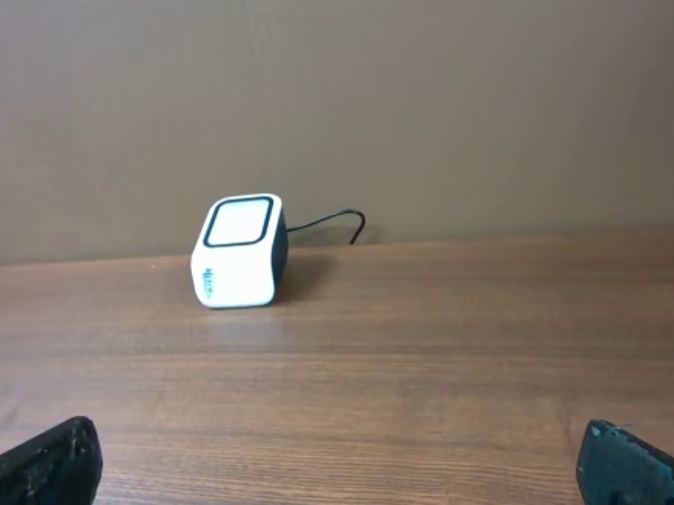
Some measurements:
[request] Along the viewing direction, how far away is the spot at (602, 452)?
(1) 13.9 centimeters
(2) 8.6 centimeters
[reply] 2
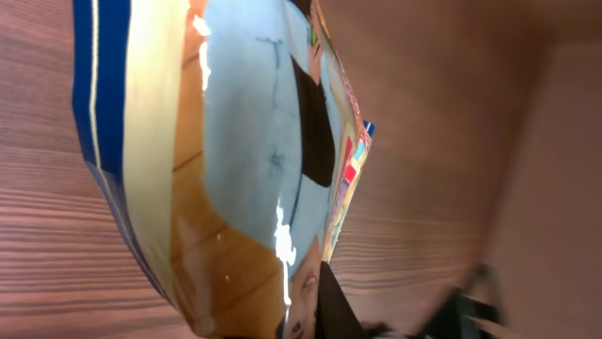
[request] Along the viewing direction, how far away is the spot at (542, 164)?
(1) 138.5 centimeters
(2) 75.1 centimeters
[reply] 2
